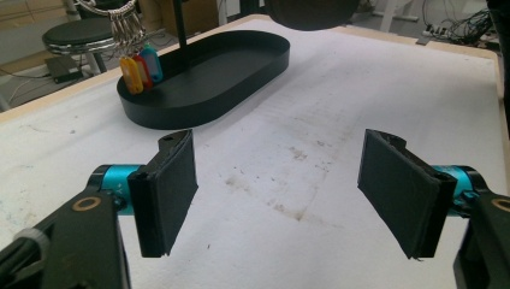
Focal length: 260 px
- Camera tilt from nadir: 50°
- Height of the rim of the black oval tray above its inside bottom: 29 mm
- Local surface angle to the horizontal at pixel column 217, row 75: 0°
